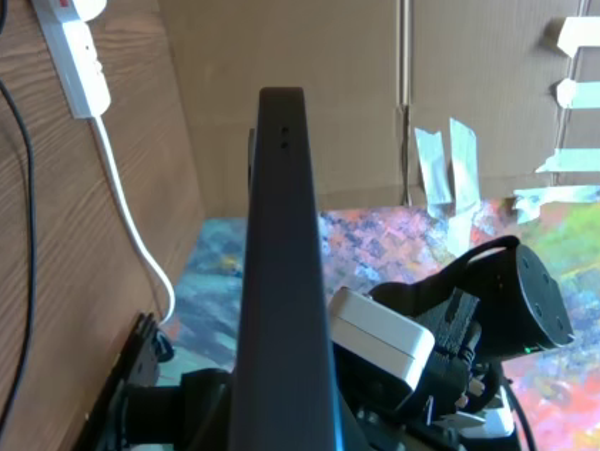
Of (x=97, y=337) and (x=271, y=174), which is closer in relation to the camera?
(x=271, y=174)

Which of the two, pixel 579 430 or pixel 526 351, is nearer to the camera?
pixel 526 351

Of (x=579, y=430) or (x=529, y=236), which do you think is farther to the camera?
(x=579, y=430)

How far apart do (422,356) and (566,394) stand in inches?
54.13

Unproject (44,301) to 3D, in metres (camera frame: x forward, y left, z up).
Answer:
(0.442, 0.248, -0.074)

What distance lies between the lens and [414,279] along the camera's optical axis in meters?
1.117

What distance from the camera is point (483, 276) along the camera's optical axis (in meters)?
0.251

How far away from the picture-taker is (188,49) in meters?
0.863

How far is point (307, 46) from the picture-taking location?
855 millimetres

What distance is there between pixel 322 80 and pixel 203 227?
425 millimetres

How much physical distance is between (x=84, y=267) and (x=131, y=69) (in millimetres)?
326

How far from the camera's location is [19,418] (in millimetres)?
394

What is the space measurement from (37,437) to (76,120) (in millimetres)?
331

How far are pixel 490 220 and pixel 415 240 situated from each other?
169mm

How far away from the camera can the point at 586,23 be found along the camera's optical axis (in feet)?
2.685

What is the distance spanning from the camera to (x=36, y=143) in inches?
17.60

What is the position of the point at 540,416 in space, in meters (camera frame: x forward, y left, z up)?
(1.324, -0.683, -0.540)

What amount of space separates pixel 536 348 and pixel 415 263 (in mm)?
876

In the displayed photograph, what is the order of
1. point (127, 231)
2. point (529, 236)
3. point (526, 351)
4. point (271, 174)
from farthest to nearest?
point (529, 236), point (127, 231), point (526, 351), point (271, 174)

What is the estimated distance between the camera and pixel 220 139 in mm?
944

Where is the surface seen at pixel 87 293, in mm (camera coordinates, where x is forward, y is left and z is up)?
(518, 241, -77)

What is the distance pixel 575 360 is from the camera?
4.033 ft

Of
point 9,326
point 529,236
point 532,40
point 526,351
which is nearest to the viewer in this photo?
point 526,351
